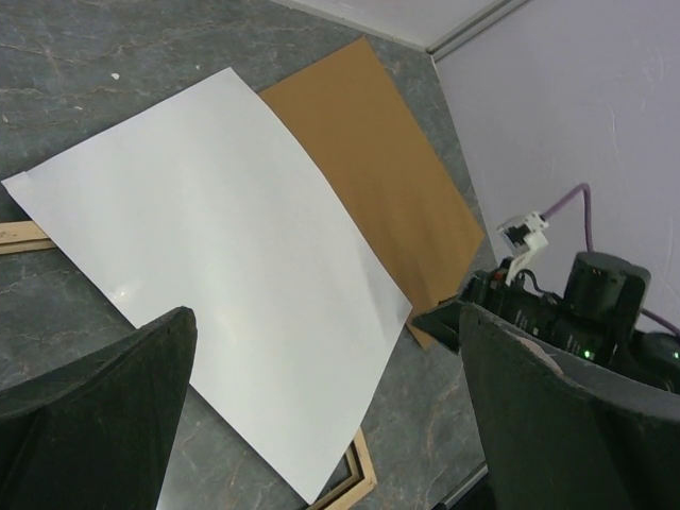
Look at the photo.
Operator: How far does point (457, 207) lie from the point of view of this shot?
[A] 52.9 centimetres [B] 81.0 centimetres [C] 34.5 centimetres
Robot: B
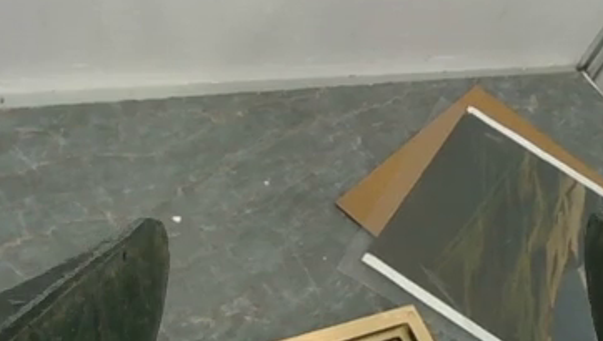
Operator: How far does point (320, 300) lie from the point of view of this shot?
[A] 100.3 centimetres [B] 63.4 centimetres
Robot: B
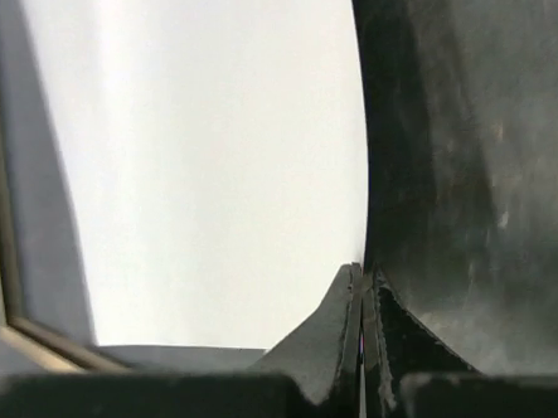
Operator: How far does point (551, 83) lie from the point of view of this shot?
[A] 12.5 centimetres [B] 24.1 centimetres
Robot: A
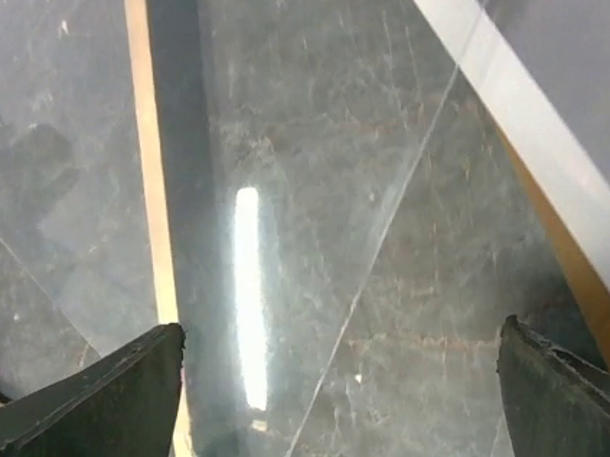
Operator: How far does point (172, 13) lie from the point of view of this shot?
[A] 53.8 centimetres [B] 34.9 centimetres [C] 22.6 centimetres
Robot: C
